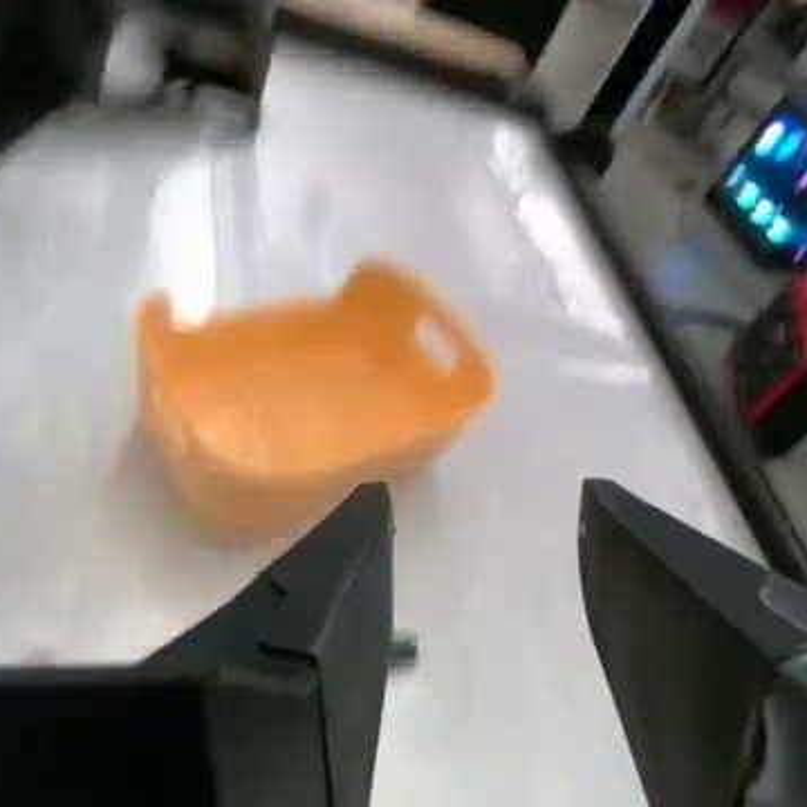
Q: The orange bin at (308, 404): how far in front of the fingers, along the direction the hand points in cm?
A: 24.8 cm
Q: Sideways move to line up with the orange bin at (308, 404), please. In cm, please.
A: left: 6.1 cm
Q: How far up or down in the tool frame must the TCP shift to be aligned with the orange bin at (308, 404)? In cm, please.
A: down: 7.4 cm
